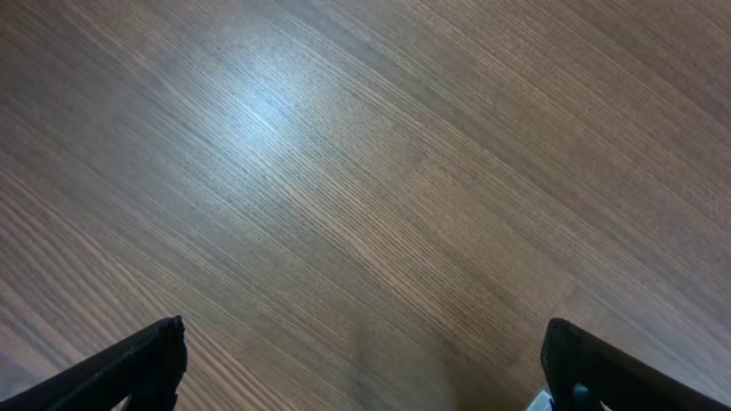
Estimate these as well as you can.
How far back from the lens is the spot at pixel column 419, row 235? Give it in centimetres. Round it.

30 cm

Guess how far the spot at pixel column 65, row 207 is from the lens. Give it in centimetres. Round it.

29 cm

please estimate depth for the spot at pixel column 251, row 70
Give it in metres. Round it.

0.30 m

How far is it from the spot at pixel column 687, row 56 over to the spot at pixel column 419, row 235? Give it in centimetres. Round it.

28 cm

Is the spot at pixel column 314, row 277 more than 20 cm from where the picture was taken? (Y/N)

Y

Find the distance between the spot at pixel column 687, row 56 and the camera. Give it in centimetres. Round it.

32 cm

